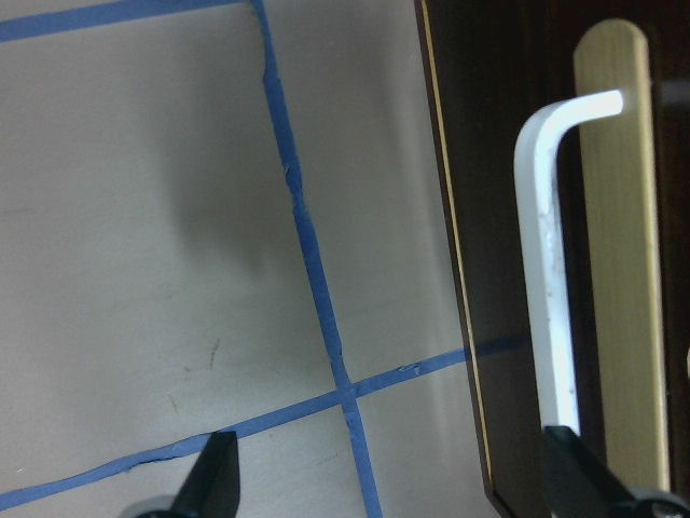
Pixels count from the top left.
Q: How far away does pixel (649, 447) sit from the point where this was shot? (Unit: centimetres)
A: Approximately 17.2 centimeters.
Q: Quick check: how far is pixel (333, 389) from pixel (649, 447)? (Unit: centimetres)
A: Approximately 18.4 centimeters.
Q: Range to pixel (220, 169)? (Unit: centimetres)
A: Approximately 27.9 centimeters.
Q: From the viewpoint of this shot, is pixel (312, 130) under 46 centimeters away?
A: Yes.
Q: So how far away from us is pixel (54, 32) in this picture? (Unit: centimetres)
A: Approximately 24.9 centimeters.
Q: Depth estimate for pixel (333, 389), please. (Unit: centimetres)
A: Approximately 31.6 centimeters.
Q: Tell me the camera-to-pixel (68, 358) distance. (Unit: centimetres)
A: Approximately 27.6 centimeters.
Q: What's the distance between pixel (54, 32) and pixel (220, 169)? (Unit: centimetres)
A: Approximately 10.3 centimeters.
